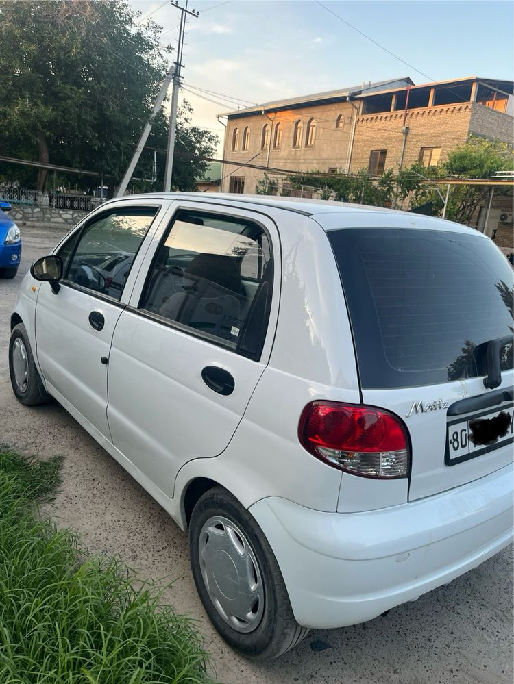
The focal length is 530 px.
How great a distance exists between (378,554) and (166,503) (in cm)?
113

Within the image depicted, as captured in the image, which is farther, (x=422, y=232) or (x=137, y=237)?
(x=137, y=237)

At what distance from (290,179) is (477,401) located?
128ft

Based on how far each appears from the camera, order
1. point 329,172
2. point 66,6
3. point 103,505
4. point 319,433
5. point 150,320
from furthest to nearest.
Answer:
point 329,172, point 66,6, point 103,505, point 150,320, point 319,433

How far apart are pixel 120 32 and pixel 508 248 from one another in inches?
956

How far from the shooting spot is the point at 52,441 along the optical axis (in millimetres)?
3723

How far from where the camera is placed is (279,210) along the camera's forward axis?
2139 mm

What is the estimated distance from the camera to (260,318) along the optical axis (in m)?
2.02

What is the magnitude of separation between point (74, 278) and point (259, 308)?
6.34 feet

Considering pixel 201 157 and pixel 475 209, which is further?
pixel 475 209

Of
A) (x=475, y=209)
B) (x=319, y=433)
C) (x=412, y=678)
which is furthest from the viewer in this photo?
(x=475, y=209)

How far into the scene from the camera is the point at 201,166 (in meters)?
30.7

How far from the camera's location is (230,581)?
2078 millimetres

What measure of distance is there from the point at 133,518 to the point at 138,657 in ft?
4.39

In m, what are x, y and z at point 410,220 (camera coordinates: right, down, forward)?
(0.65, -0.51, 2.23)

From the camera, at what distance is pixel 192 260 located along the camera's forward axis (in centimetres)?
254

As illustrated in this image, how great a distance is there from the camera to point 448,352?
1981 mm

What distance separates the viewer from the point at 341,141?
3934 centimetres

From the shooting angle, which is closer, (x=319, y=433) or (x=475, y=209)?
(x=319, y=433)

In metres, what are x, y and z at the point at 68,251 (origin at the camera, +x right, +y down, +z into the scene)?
(-1.33, -0.64, 3.73)

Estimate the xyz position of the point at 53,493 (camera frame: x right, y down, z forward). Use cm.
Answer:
(-119, 88, 308)

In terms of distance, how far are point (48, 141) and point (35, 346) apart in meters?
23.2

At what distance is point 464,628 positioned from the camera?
243 centimetres
